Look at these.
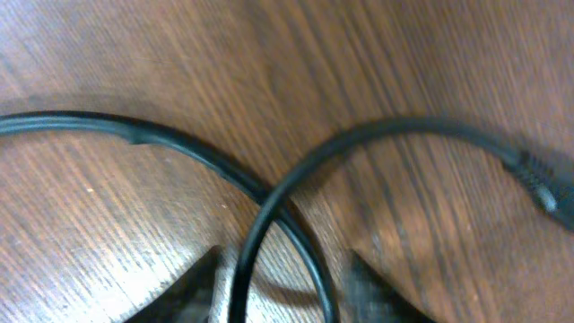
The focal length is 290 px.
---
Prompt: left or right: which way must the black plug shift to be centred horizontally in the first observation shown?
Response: left

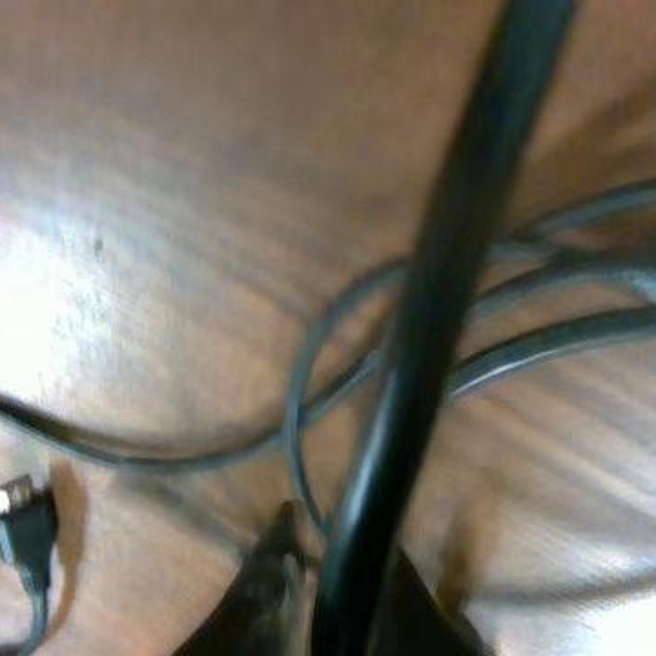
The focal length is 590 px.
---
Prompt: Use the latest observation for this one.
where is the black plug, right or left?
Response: left

